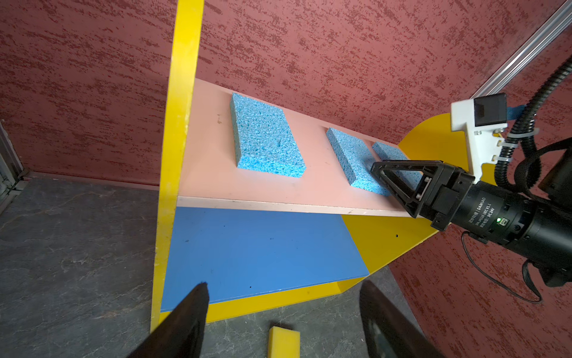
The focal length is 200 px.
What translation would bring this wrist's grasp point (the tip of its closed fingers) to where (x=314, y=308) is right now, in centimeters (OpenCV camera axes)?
(8.7, 29.6, 47.2)

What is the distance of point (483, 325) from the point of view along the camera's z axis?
1.960ft

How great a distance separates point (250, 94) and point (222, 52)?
10.1cm

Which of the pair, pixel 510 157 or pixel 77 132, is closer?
pixel 510 157

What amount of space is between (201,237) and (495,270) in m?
0.825

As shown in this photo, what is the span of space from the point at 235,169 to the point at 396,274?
3.011ft

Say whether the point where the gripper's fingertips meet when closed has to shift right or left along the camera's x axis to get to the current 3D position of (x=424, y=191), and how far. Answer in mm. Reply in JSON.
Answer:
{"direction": "right", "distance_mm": 167}

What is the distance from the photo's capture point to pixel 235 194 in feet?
0.584

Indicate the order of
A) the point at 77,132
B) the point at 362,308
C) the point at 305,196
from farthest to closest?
1. the point at 77,132
2. the point at 305,196
3. the point at 362,308

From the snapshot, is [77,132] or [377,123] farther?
[377,123]

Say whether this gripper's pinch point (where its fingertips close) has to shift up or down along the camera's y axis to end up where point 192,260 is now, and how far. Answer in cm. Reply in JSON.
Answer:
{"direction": "down", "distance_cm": 9.5}

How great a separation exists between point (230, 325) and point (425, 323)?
71.2cm

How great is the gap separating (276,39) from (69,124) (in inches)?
19.40

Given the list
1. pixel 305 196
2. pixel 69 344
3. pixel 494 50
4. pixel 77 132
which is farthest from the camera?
pixel 494 50

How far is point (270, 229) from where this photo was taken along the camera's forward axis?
503mm

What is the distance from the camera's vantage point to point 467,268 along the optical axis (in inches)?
25.49

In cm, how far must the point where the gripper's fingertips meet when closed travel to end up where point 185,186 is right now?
11.2

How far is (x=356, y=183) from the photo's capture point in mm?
277

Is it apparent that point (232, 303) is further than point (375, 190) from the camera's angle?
Yes

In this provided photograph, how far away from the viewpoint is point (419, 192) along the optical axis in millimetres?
250

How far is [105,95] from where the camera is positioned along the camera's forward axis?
429mm

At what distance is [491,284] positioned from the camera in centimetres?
59.5

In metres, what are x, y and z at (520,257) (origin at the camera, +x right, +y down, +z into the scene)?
(0.649, 0.204, 0.550)

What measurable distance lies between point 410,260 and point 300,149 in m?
0.793

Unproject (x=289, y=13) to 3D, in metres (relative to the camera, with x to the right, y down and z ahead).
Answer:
(0.011, -0.301, 0.396)

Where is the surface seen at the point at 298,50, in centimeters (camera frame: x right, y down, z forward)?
(3.4, -26.3, 44.5)

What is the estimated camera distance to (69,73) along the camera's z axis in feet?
1.282
